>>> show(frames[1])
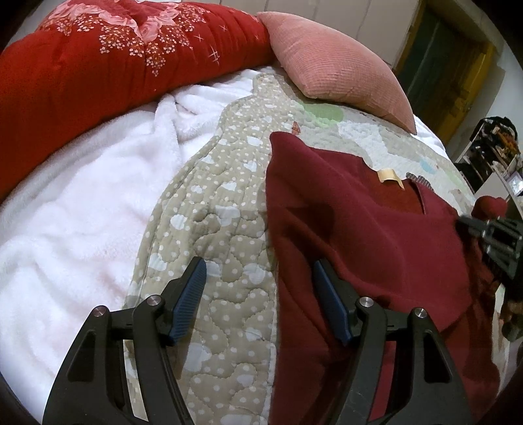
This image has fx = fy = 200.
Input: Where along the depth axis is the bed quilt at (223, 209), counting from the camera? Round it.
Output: The depth is 14 cm.
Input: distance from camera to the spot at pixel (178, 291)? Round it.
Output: The spot at pixel (178, 291) sits about 8 cm away.
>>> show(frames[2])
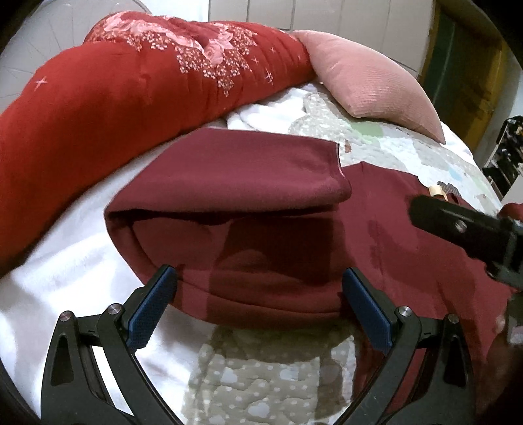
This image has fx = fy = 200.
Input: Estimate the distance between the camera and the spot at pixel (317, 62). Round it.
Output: Roughly 39 cm from the viewpoint.
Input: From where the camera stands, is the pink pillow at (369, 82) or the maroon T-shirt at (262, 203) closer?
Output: The maroon T-shirt is the nearer one.
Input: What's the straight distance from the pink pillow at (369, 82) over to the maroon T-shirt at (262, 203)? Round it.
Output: ~38 cm
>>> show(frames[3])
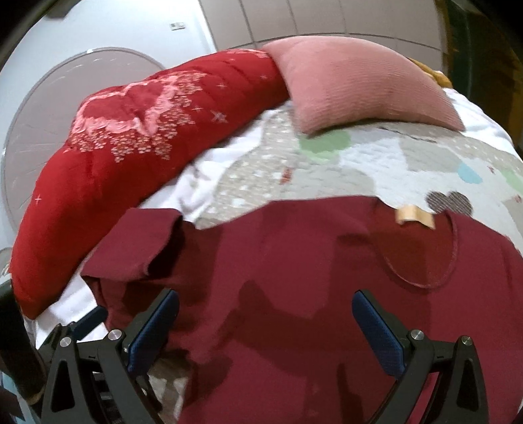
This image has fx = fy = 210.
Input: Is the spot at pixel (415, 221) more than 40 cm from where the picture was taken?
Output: nope
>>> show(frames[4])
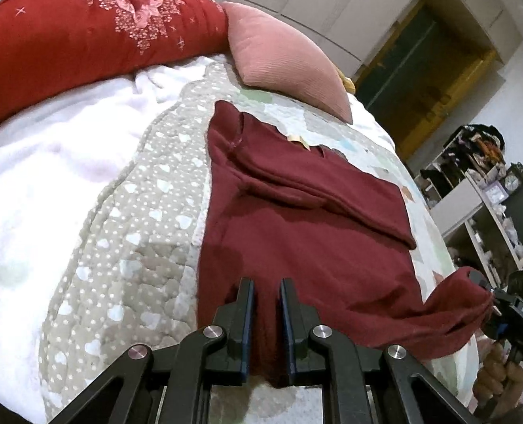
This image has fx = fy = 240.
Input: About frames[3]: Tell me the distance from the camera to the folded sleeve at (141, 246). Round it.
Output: Roughly 16 cm.
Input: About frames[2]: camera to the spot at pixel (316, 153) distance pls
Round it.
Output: Somewhere near 14 cm.
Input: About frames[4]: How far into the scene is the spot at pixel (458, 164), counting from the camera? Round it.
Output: Looks like 169 cm.
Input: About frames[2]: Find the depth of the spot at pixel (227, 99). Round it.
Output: The camera is 26 cm from the spot at pixel (227, 99).
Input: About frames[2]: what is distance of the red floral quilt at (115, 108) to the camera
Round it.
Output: Roughly 13 cm.
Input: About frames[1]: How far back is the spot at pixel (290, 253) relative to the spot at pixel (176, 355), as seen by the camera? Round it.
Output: 4 cm more distance.
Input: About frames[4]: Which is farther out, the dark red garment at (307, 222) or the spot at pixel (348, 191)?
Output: The spot at pixel (348, 191), I'd say.
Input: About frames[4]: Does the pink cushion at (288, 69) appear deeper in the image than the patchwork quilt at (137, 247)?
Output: yep
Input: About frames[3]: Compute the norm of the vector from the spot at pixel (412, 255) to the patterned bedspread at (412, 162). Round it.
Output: The distance is about 16 cm.
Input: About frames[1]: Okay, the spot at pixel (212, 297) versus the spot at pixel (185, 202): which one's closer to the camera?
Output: Should be the spot at pixel (212, 297).
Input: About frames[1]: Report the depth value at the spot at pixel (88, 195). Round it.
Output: About 13 cm.
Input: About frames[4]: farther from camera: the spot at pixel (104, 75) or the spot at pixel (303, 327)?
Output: That would be the spot at pixel (104, 75).
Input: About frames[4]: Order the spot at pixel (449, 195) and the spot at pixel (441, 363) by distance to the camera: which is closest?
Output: Going with the spot at pixel (441, 363).
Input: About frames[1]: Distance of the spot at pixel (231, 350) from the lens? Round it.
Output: 9 cm from the camera.
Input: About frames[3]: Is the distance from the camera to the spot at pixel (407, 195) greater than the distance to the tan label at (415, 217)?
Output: yep
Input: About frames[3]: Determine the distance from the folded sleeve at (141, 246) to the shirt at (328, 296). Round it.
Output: It comes to 17 cm.
